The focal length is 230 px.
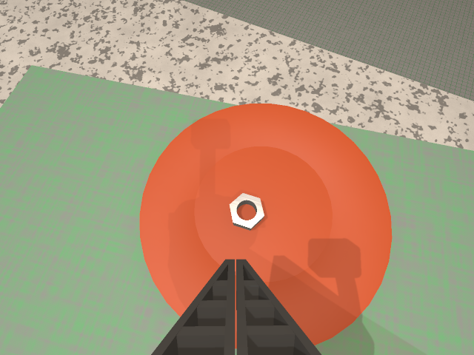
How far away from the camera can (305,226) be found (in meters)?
0.24

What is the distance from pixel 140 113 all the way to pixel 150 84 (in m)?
0.05

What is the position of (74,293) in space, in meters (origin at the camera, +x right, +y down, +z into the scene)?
(-0.160, 0.114, 0.225)

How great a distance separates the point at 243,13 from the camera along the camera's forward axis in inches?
60.09

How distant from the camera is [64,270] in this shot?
0.765 feet

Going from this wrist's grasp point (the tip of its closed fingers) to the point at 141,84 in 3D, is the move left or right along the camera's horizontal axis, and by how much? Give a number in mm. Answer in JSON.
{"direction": "left", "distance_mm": 132}

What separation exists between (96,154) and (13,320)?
0.18 metres

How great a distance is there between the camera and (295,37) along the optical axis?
4.718ft

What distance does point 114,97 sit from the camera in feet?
1.01

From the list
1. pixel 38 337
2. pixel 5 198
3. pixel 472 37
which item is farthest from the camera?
pixel 472 37

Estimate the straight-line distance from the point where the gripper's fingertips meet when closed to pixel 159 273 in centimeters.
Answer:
13.5

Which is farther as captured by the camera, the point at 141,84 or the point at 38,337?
the point at 141,84

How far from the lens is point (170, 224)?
0.24 meters

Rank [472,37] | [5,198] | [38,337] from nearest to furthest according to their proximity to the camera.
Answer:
[38,337], [5,198], [472,37]

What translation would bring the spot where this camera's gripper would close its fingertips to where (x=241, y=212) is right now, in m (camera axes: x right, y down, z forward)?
(0.005, -0.009, 0.135)

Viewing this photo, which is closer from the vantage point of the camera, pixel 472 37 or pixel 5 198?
pixel 5 198

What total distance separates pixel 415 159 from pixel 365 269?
0.15m

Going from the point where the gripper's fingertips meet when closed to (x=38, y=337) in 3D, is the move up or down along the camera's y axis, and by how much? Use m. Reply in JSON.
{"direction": "down", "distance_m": 0.102}

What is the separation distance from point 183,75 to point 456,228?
1.224ft

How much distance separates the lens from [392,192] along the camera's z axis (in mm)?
257

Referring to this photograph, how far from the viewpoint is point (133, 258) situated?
236mm

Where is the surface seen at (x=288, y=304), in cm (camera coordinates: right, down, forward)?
(4.7, 11.7, 21.1)

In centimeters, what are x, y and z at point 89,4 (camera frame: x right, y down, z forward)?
(-24.3, -28.5, 37.8)

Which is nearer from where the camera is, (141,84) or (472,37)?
(141,84)

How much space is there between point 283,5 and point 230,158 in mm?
1740

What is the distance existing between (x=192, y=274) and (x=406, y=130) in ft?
0.99

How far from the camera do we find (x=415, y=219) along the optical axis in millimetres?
246
